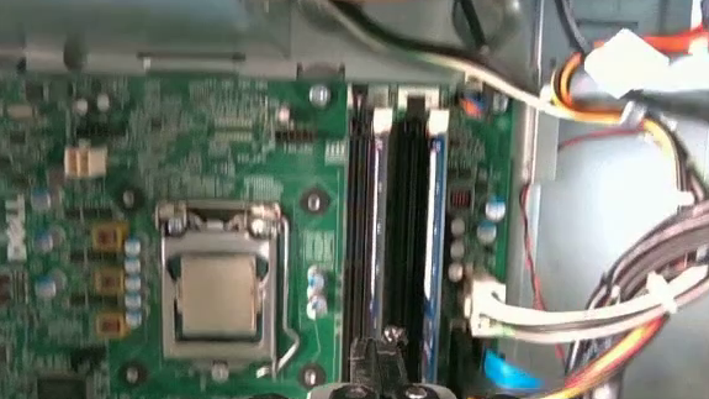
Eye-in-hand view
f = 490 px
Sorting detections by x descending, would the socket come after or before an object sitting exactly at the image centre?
after
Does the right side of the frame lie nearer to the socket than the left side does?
no
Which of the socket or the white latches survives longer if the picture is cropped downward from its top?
the socket
